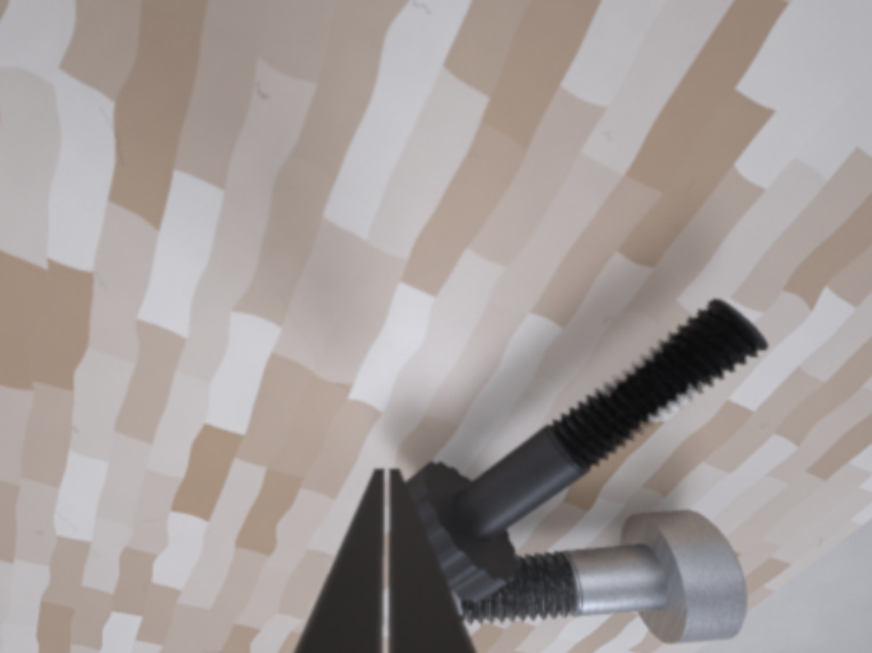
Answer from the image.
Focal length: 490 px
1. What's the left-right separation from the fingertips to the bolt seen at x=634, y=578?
right by 7.3 cm
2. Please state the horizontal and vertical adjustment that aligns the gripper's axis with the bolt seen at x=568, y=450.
right by 4.4 cm and up by 0.1 cm
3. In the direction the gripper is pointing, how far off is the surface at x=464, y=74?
3.4 cm
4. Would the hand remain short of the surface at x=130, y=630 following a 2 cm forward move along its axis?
yes
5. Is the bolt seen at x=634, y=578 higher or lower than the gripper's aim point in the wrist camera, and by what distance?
down by 4.7 cm
